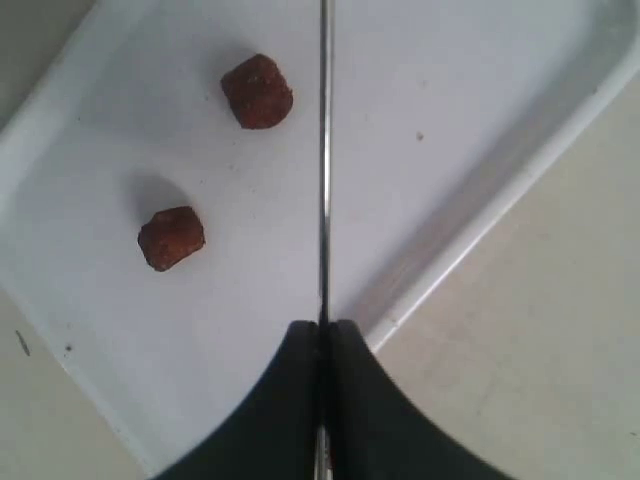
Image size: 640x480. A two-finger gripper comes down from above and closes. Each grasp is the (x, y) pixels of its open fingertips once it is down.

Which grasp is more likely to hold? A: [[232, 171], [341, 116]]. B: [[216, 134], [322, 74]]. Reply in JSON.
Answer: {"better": "B", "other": "slips"}

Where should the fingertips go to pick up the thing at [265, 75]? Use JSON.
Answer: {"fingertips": [[219, 125], [313, 72]]}

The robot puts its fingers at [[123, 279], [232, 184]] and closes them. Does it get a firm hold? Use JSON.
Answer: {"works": true}

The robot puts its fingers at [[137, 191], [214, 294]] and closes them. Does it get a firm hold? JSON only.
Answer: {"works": true}

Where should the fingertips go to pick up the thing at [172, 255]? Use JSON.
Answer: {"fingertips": [[175, 296], [182, 179]]}

